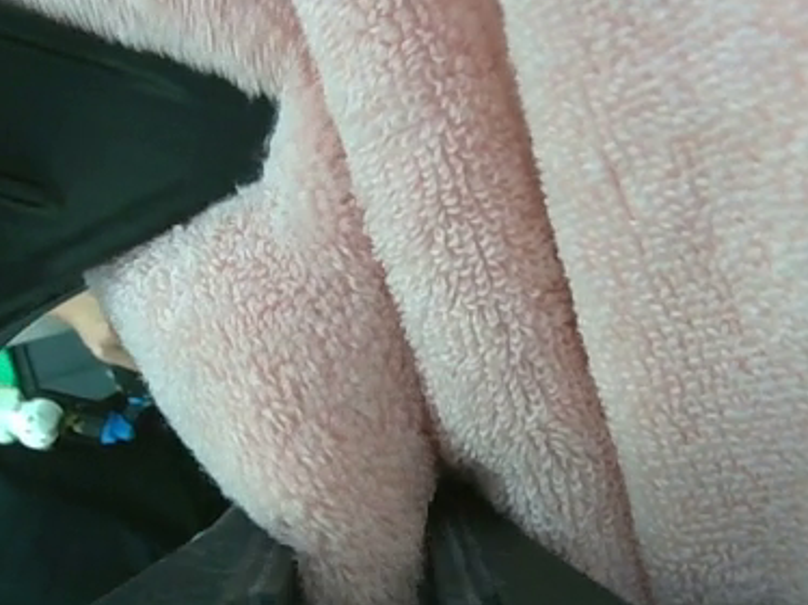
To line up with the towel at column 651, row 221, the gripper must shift right.
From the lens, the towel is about 9.7 cm away.
